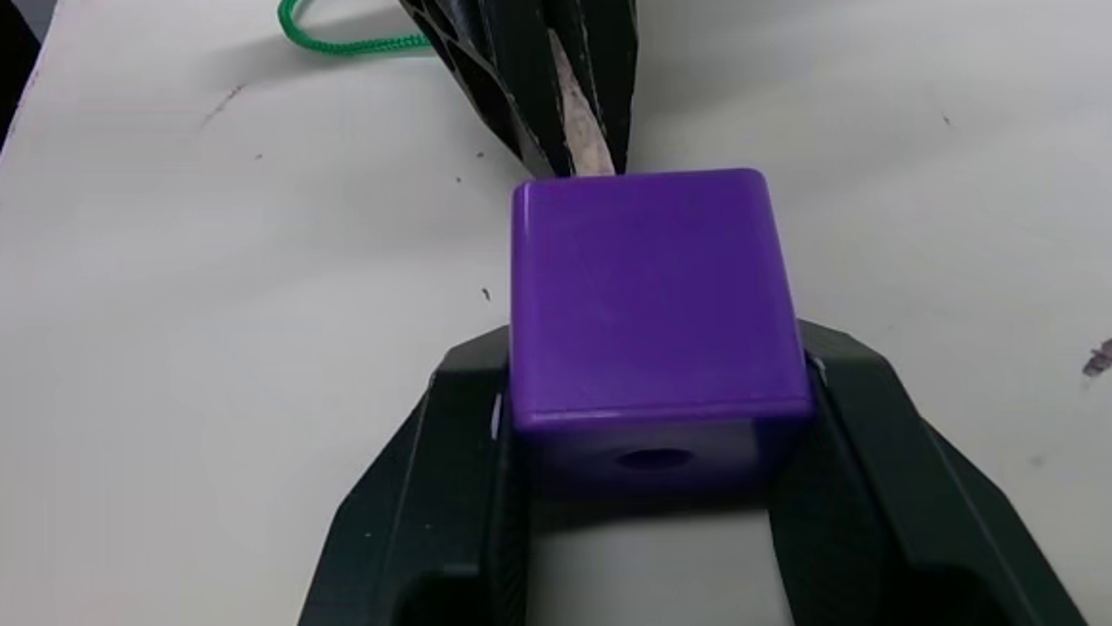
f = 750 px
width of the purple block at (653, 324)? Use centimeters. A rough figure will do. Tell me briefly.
Somewhere near 3 cm.

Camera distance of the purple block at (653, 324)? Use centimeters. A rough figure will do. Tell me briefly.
Close to 7 cm.

